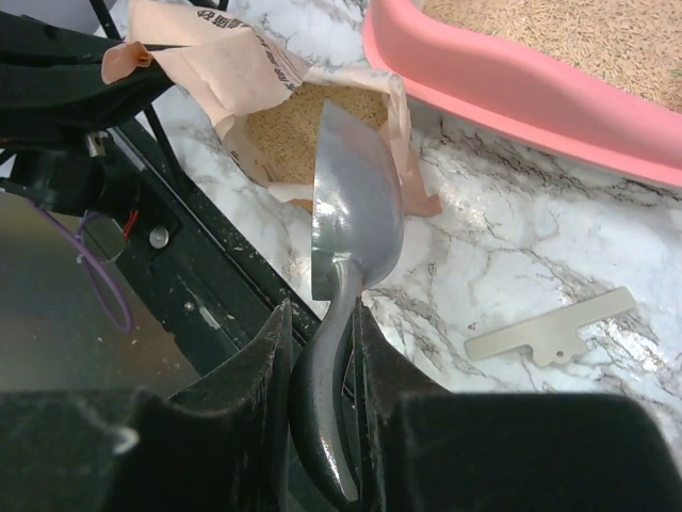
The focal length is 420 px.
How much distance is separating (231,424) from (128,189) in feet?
1.884

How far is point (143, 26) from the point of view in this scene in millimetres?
261

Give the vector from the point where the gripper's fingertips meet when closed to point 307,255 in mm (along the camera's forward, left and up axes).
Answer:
(328, 35, 23)

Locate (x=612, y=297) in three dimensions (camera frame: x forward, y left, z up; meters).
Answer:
(0.367, -0.238, -0.034)

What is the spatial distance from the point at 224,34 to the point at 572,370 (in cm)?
38.9

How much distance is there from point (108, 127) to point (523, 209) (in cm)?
36.0

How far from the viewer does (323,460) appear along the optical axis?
0.327 ft

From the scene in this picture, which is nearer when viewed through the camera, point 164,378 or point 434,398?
point 434,398

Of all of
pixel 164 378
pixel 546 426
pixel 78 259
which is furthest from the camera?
pixel 78 259

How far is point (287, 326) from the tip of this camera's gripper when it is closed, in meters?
0.029

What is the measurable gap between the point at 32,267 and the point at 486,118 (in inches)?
26.12

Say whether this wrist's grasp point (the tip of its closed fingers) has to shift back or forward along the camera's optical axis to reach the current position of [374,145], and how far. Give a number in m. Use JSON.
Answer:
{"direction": "forward", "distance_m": 0.042}

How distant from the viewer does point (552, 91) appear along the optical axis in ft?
0.933

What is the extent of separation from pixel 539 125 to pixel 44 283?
0.677 m

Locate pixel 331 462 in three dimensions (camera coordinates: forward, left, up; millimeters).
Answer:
(99, 3, -48)

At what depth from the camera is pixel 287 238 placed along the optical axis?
488 mm

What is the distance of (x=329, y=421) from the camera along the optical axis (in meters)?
0.106

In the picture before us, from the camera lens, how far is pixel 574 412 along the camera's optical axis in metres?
0.033

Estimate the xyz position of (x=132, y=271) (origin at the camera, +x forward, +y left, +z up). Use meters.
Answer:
(0.559, 0.284, -0.018)

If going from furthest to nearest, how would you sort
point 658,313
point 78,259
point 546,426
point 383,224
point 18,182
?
1. point 78,259
2. point 18,182
3. point 658,313
4. point 383,224
5. point 546,426

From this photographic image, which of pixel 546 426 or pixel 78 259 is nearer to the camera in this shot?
pixel 546 426

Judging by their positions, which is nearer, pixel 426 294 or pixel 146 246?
pixel 426 294

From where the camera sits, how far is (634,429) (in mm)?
32

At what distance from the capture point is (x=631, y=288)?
0.368m

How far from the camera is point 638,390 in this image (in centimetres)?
35.8

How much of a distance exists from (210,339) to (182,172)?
22.0cm

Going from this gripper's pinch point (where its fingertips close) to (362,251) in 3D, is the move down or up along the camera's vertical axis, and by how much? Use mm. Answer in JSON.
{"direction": "up", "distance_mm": 23}
